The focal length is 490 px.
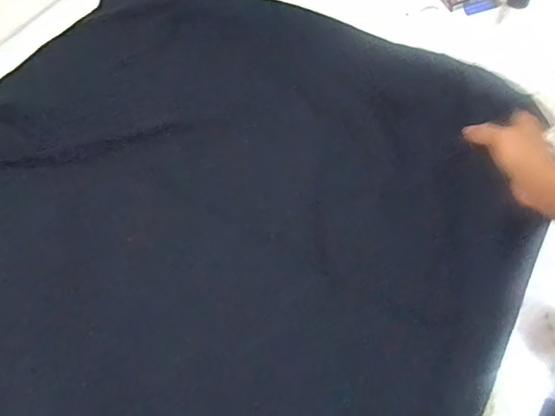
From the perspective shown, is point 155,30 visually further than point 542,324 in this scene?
Yes

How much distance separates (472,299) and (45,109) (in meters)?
0.75

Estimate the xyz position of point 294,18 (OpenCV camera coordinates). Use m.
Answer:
(0.033, -0.359, 0.890)

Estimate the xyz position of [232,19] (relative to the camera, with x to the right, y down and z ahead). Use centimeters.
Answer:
(-8.3, -36.9, 94.0)

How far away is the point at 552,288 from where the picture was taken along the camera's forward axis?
68.8 centimetres

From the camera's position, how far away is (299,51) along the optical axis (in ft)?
2.88

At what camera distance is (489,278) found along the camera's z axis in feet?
2.11

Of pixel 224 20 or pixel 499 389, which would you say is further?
pixel 224 20

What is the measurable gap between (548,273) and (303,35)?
0.58 m

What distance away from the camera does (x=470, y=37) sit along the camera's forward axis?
0.95m

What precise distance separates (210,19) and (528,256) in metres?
0.72

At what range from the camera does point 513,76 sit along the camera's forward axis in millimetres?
907

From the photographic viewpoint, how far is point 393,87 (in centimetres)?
74.2

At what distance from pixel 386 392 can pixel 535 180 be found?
338 millimetres

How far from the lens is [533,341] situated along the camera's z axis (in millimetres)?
659

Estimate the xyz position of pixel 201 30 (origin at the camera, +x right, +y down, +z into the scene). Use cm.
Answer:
(-14.1, -34.9, 95.2)

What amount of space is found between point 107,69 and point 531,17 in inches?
33.94

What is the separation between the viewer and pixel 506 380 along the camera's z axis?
2.128 ft

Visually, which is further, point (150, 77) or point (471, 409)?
point (150, 77)

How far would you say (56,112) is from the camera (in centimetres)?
90.2

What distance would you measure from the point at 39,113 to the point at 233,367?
1.741 ft
